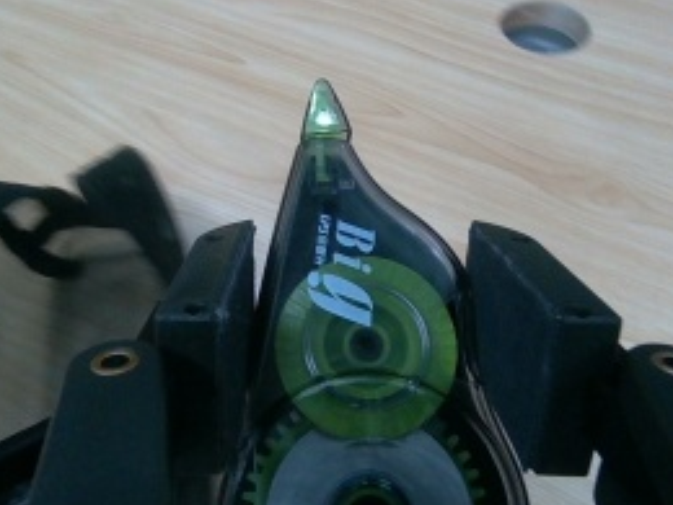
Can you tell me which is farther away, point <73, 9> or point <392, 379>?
point <73, 9>

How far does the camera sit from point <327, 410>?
0.075 m

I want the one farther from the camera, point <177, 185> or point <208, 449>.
point <177, 185>

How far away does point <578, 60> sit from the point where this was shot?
0.311 m

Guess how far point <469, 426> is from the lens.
0.075 m

